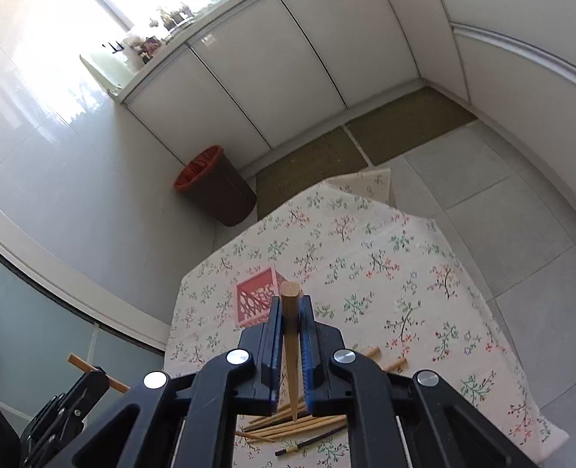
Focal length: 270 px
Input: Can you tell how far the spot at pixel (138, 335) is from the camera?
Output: 52.7 cm
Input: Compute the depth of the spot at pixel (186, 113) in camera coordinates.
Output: 104.1 cm
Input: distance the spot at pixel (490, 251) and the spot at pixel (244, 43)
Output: 109.9 cm
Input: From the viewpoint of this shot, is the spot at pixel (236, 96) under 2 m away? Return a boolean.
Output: true
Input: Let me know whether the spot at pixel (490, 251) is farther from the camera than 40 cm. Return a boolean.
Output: true
